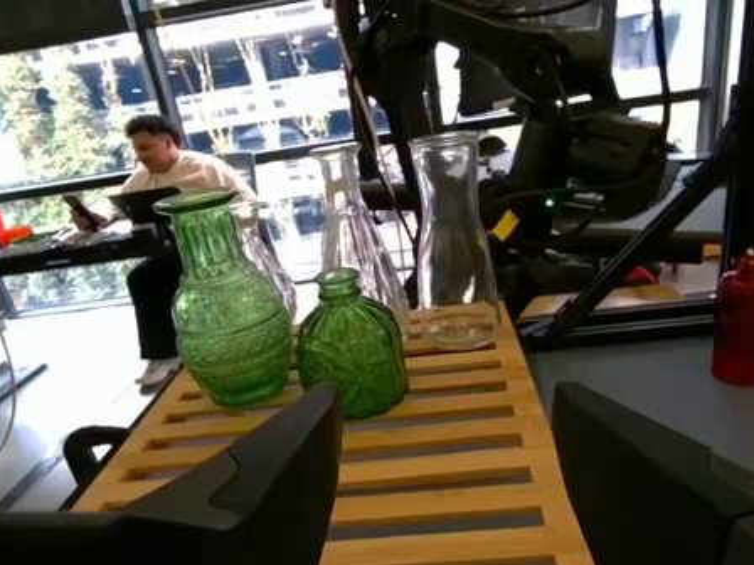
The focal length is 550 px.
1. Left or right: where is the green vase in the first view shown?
left
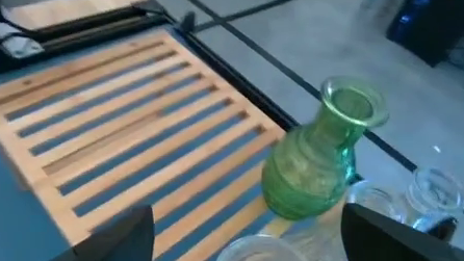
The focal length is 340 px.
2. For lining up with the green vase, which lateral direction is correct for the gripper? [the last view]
right
